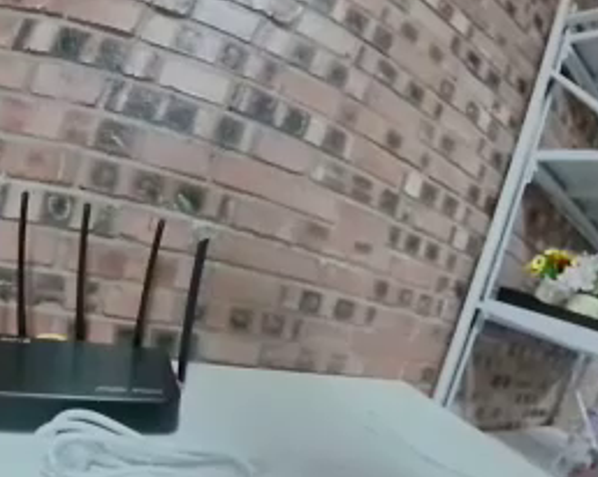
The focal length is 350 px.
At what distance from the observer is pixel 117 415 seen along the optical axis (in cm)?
32.5

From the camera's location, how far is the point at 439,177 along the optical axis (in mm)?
771

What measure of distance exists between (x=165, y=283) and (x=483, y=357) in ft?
2.786

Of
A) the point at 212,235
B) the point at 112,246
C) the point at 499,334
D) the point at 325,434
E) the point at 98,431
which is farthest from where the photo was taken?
the point at 499,334

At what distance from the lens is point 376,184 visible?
717mm

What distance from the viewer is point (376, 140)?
2.325 feet

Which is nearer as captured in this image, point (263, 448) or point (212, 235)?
point (263, 448)

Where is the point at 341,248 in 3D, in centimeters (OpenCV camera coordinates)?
(8.2, 1.9, 69.7)

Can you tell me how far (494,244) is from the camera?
78.0 cm

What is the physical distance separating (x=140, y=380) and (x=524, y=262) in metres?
1.012

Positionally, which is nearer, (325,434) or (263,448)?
(263,448)

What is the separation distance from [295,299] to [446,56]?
2.056 ft

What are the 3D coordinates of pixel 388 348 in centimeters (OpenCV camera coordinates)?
(20.0, 24.6, 75.3)

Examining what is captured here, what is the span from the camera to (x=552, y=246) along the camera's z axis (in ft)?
3.164

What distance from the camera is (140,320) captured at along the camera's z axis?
1.659ft

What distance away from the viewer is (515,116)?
0.850m

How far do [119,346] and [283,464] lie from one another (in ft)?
0.950

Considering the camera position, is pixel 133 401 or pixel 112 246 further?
pixel 112 246

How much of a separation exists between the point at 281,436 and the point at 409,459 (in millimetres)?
180

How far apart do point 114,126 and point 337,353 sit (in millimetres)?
566

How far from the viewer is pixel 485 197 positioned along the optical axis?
0.832 metres

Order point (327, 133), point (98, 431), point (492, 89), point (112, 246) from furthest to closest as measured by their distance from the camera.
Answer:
point (492, 89), point (327, 133), point (112, 246), point (98, 431)

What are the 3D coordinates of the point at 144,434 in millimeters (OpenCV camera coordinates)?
(-178, 195, 337)
